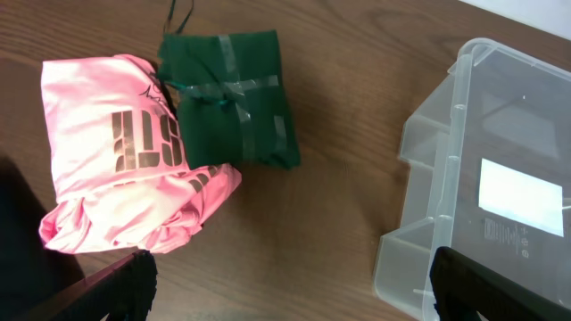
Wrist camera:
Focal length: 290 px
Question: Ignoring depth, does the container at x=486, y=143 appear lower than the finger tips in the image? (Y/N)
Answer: N

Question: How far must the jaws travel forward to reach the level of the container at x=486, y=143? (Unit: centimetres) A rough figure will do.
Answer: 30 cm

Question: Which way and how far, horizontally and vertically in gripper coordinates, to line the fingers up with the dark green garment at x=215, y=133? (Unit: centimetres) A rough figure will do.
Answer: left 7 cm, then down 3 cm

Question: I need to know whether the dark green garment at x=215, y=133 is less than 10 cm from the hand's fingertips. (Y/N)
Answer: N

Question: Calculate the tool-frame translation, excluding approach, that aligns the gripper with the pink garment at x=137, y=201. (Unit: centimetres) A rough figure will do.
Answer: left 14 cm, then down 8 cm

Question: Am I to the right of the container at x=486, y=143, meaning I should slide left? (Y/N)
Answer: N

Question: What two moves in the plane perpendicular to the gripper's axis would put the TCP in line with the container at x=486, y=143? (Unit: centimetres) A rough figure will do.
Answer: right 27 cm, then down 8 cm

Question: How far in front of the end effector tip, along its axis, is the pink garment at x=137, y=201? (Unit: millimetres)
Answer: 154 mm

